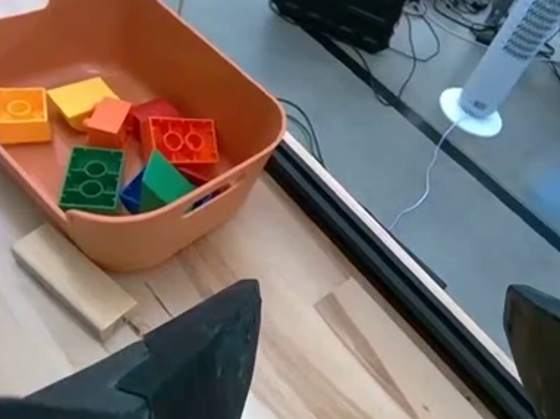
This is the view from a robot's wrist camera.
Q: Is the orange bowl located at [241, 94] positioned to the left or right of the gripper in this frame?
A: left
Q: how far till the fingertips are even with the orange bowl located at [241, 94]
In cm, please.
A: 23.6
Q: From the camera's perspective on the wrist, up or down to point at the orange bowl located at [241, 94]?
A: up
